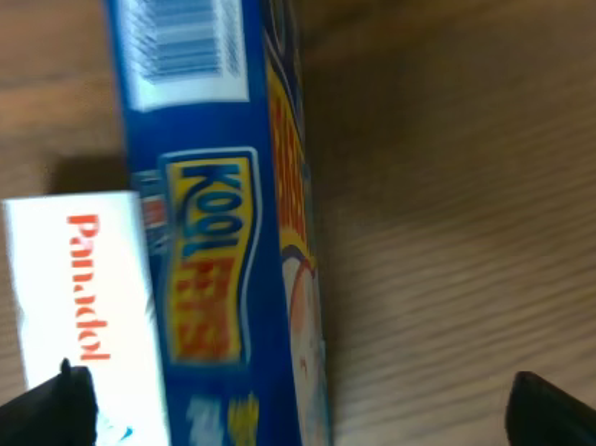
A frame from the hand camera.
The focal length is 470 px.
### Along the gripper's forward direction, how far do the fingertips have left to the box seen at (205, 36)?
Approximately 0.005m.

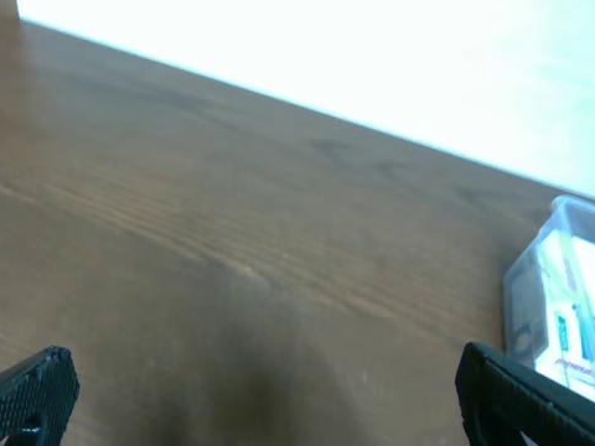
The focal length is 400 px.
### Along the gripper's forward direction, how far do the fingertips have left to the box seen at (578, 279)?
Approximately 0.168m.

